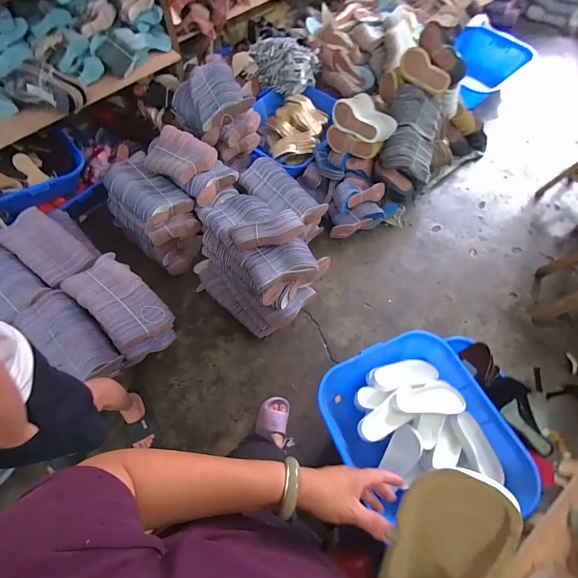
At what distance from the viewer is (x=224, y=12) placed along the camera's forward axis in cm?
189.6

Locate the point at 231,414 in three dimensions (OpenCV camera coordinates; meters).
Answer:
(-0.248, 0.539, 1.324)

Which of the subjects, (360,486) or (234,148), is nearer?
(360,486)

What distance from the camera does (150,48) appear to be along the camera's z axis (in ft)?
5.12

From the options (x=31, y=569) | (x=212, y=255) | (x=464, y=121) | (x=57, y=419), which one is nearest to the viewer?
(x=31, y=569)

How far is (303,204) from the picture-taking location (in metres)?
1.50

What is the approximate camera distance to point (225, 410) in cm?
133.3

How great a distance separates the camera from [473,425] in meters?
1.09

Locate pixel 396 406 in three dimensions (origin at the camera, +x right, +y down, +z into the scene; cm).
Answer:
(34.3, 38.7, 106.2)

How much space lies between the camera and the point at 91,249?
1.44 meters

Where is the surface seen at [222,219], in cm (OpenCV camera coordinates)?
(-25.0, -24.7, 119.9)

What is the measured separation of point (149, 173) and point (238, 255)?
708 millimetres

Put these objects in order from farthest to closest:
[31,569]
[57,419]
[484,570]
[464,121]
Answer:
[464,121] → [57,419] → [484,570] → [31,569]

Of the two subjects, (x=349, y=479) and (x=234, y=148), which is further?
(x=234, y=148)

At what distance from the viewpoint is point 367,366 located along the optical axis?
118.4 cm

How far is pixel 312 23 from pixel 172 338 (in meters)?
2.10

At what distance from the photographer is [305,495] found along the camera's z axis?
0.36 meters

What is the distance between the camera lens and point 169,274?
62.14 inches

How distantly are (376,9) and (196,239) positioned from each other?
5.779 ft

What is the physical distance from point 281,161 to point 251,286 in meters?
1.03

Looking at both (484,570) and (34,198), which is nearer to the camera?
(484,570)

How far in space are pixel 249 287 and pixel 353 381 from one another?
19.91 inches

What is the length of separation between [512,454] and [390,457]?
35.9 cm
